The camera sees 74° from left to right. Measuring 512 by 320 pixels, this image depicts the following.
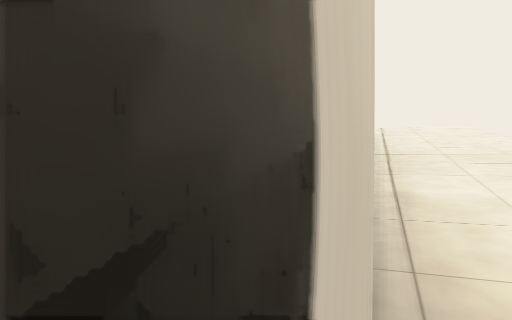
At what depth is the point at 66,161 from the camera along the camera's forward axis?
97 mm

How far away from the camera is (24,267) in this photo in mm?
86

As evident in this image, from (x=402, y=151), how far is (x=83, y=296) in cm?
222.6

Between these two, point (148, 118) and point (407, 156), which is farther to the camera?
point (407, 156)

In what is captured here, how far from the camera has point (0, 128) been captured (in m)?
0.08

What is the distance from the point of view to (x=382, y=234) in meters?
0.81

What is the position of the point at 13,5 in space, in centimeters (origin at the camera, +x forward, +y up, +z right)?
(8.3, 3.8, -5.9)

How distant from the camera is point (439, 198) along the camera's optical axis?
3.546 ft

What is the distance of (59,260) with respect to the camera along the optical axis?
9.5 cm

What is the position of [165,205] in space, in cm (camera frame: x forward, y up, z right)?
(14.3, -1.9, -3.8)

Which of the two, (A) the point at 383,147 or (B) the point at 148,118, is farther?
(A) the point at 383,147

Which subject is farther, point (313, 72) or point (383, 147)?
point (383, 147)

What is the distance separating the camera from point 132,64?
12.4 centimetres

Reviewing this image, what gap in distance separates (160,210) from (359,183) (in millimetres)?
92

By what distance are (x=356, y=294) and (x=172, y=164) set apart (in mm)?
105

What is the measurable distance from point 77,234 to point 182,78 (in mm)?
83

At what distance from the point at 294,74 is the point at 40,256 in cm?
32.2

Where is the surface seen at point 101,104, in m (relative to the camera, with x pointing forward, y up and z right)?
(0.110, 0.018, -0.050)

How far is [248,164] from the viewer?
0.24 m

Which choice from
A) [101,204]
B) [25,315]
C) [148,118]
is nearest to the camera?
[25,315]

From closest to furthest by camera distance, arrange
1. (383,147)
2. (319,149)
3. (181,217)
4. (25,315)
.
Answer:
(319,149)
(25,315)
(181,217)
(383,147)

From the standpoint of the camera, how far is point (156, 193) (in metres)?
0.14
